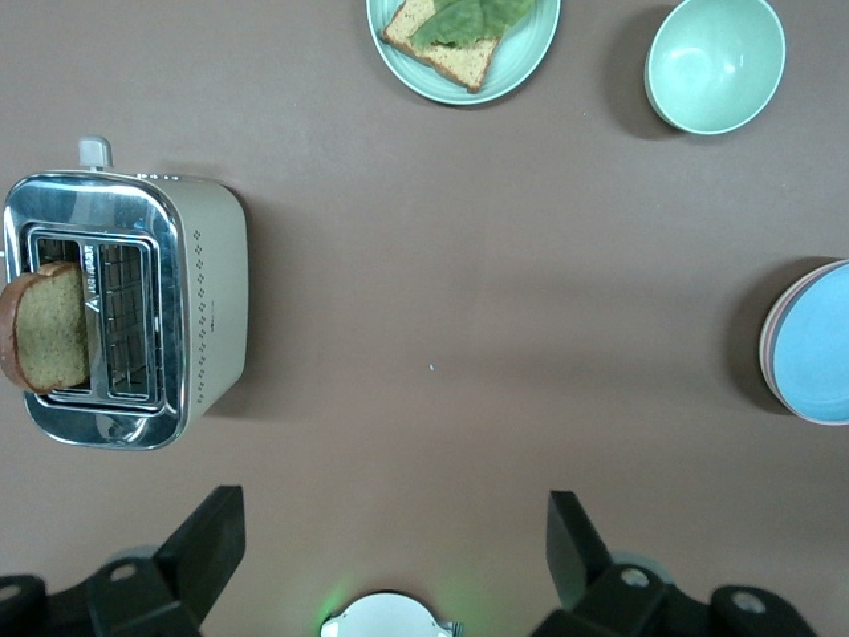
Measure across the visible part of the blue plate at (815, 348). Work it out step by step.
Actual size ≈ 16.8 cm
Edge pixels: (803, 276), (803, 418)
Size in pixels = 418 - 276 = 142 px
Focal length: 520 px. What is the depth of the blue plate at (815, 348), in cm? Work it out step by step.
Depth = focal length · actual size / size in pixels = 520 · 16.8 / 142 = 61.5 cm
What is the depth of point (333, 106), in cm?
56.7
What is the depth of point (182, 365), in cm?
45.9
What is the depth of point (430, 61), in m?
0.538
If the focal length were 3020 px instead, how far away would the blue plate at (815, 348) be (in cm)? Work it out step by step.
Depth = focal length · actual size / size in pixels = 3020 · 16.8 / 142 = 357.3 cm
